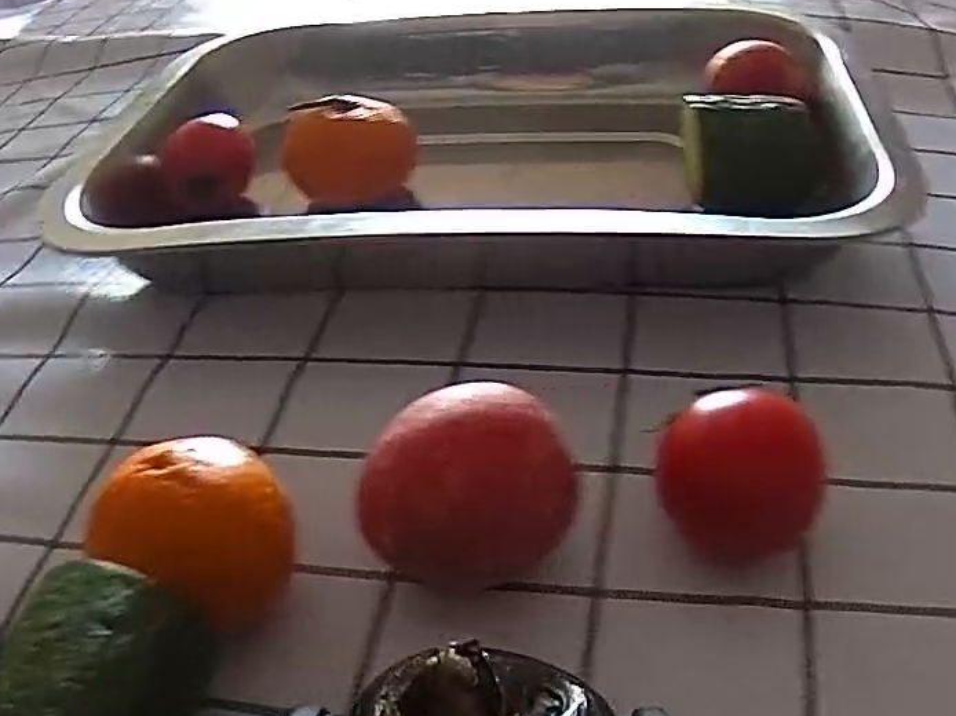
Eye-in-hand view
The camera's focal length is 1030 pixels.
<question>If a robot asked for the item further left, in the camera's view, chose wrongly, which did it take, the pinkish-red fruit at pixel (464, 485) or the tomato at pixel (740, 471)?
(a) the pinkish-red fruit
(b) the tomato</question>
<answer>(b)</answer>
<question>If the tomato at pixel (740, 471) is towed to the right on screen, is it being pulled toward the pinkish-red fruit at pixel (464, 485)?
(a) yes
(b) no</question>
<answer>(b)</answer>
